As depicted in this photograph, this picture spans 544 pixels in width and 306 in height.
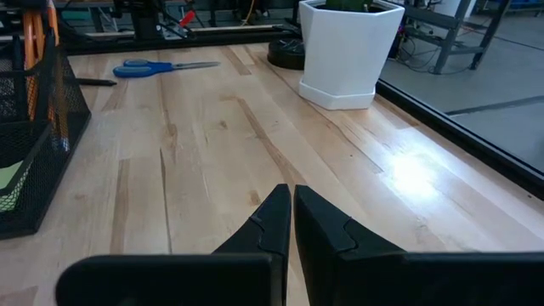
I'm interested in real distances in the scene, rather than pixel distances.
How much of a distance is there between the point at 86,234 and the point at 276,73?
412 millimetres

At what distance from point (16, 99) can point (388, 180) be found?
38.8 centimetres

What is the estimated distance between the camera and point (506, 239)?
233mm

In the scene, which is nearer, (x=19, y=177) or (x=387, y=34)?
(x=19, y=177)

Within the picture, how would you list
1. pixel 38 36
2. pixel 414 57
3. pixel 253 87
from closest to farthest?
pixel 38 36
pixel 253 87
pixel 414 57

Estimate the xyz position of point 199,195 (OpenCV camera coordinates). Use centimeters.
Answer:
(-6.8, 4.3, 26.5)

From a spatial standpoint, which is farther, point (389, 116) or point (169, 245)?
point (389, 116)

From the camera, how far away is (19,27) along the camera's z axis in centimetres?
30.9

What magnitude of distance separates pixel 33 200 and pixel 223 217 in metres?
0.158

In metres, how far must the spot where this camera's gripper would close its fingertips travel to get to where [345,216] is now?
0.034

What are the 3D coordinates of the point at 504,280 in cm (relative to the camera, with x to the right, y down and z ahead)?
(3.1, 1.7, 3.6)

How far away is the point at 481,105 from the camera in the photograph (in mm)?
2055

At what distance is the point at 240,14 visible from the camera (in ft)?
11.322

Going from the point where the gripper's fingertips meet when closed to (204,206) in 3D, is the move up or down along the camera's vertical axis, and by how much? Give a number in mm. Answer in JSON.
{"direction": "down", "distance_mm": 32}

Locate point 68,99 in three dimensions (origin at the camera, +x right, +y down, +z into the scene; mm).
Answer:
(-241, -61, 326)

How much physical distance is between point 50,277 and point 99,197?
0.260 ft

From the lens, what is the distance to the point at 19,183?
21.0 centimetres

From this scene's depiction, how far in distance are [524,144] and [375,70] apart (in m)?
1.857

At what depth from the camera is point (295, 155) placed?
12.75 inches

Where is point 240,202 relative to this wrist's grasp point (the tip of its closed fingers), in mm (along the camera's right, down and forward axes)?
(-38, 30, 150)

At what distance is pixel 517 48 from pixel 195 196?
459.5 centimetres

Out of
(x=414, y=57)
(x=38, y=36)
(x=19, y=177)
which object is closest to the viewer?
(x=19, y=177)

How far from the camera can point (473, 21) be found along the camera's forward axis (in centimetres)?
349.6

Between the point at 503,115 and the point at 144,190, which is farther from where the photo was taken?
the point at 503,115

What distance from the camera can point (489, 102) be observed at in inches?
83.20

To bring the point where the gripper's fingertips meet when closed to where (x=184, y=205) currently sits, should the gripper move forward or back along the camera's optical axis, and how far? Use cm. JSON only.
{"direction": "forward", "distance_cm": 14.7}

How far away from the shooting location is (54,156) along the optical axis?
0.272 m
